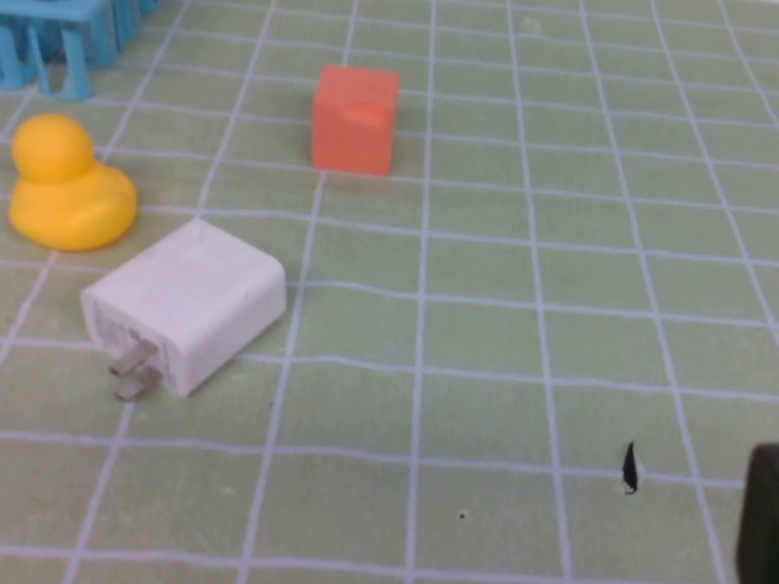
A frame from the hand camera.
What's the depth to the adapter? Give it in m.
approximately 0.300 m
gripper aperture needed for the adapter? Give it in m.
approximately 0.065 m
